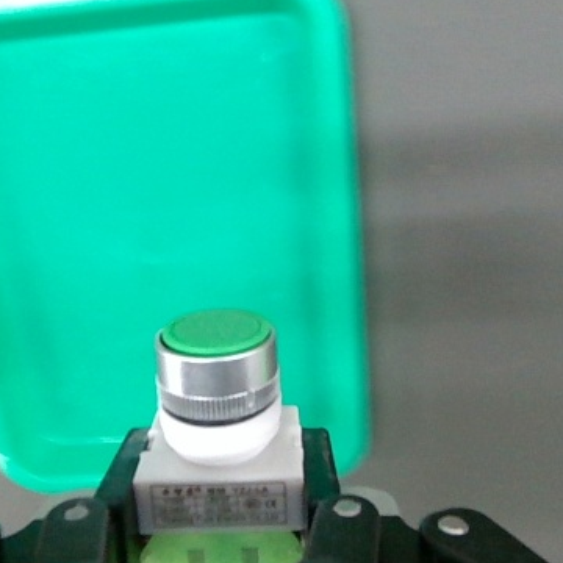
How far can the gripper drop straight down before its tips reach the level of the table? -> 0.240 m
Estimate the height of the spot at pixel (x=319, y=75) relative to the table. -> 0.026 m
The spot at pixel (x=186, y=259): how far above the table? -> 0.000 m
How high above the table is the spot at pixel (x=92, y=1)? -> 0.023 m
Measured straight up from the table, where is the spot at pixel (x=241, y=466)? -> 0.265 m
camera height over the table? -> 0.370 m
